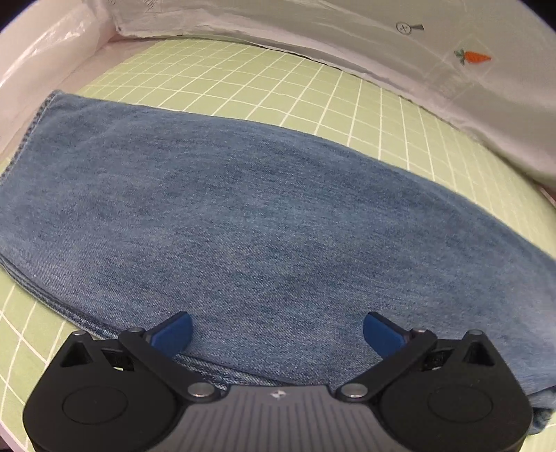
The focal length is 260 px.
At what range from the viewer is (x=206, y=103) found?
27.2cm

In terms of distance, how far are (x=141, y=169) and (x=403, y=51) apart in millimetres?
485

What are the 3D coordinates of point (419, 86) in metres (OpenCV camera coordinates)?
(0.283, -0.330, 0.372)

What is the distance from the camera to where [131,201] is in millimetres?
182

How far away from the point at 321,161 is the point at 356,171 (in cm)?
3.2

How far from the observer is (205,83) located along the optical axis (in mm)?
299

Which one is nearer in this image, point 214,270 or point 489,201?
point 214,270

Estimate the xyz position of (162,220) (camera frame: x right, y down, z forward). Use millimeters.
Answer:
(-81, -26, 177)

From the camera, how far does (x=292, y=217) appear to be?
19.3cm

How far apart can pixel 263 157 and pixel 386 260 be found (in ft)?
0.436

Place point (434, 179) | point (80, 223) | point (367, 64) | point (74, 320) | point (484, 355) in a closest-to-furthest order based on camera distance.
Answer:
point (484, 355), point (74, 320), point (80, 223), point (434, 179), point (367, 64)

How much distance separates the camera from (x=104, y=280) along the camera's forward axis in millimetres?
149

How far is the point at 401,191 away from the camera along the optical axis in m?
0.216

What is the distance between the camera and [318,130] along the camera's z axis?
27.2 centimetres

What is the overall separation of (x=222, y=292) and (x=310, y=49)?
1.583ft

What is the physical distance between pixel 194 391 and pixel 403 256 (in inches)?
7.31

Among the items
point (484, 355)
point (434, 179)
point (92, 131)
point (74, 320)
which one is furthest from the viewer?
point (434, 179)

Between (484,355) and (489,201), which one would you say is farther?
(489,201)

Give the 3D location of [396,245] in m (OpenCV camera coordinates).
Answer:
(0.099, -0.008, 0.195)

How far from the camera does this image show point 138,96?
0.273 metres

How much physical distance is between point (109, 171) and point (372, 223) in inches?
9.25

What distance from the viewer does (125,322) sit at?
141mm

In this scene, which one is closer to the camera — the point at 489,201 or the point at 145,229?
the point at 145,229
